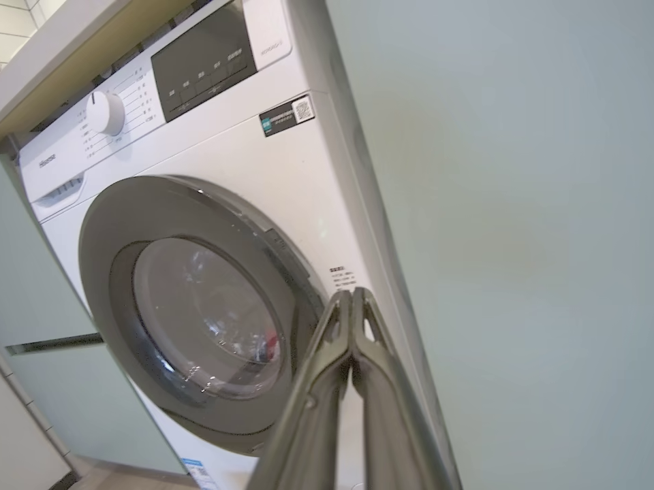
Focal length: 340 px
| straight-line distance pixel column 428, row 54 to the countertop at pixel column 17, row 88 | 601 mm |
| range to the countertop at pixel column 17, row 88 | 509 mm |
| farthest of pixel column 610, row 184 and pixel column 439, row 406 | Pixel column 439, row 406 |
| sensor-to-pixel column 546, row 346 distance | 363 mm |
